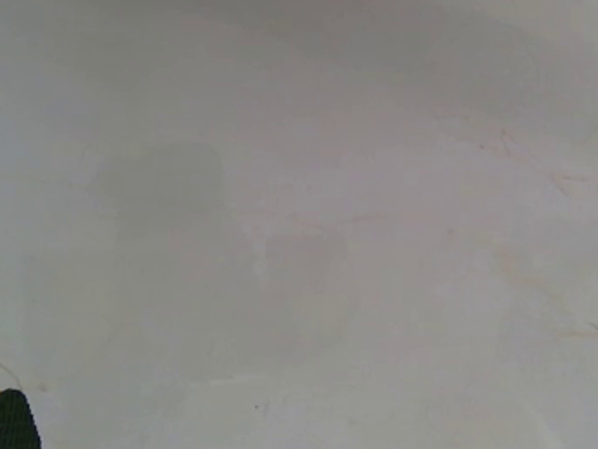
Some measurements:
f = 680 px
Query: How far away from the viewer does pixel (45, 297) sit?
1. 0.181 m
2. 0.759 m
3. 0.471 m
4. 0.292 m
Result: 1
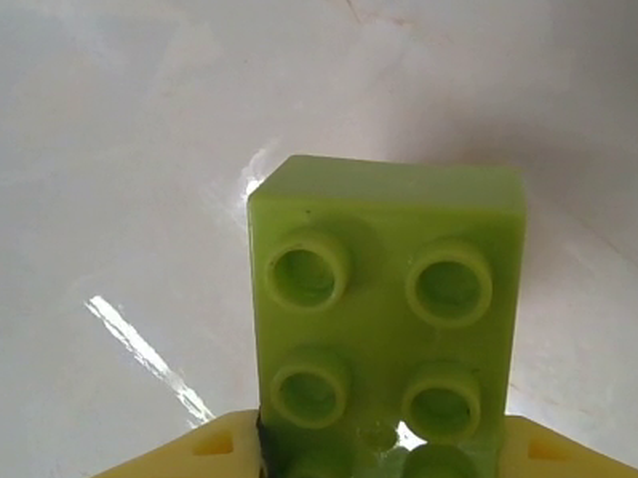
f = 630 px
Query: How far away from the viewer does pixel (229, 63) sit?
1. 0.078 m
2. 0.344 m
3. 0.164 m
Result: 3
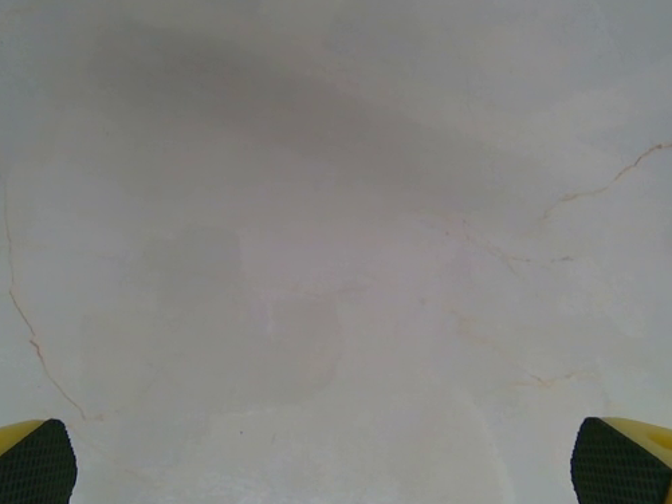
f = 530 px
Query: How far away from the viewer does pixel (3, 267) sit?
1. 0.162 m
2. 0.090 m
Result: 1
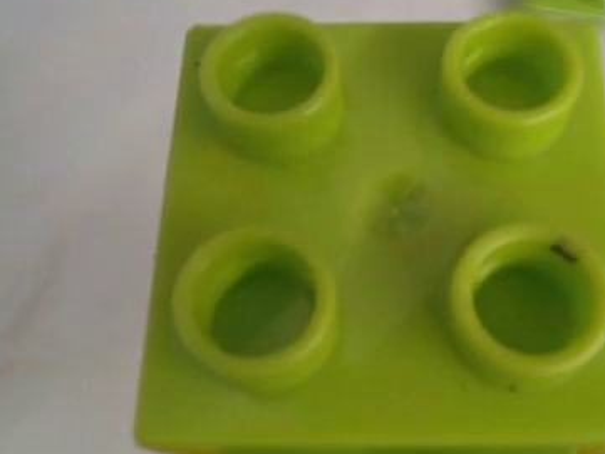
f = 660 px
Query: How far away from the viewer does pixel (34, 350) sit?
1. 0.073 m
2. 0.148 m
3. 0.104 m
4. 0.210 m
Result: 4
